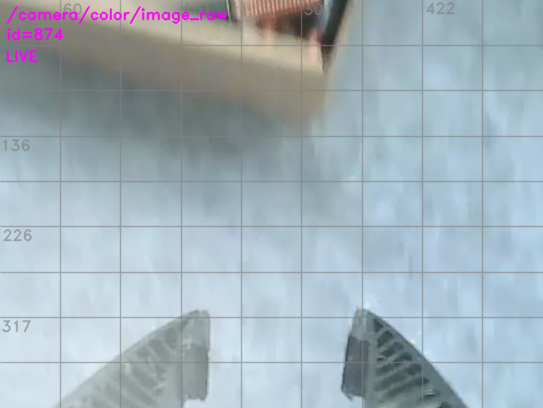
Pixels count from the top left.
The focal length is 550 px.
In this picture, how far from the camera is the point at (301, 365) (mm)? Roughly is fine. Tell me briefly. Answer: Somewhere near 191 mm.
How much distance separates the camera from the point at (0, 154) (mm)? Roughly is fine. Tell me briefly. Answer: Estimated at 211 mm.
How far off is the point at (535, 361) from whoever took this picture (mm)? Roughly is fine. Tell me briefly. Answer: Roughly 187 mm from the viewpoint.
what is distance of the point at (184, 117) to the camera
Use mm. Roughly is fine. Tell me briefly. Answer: Somewhere near 210 mm.
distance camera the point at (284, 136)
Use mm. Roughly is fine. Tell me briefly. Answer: It's 206 mm away.
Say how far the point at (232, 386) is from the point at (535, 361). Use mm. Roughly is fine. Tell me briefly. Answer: I get 102 mm.
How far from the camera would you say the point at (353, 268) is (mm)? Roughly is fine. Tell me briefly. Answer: The depth is 196 mm.
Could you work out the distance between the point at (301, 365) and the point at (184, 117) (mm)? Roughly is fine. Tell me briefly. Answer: It's about 101 mm.
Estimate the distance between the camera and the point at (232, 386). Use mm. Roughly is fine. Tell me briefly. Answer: 191 mm from the camera.
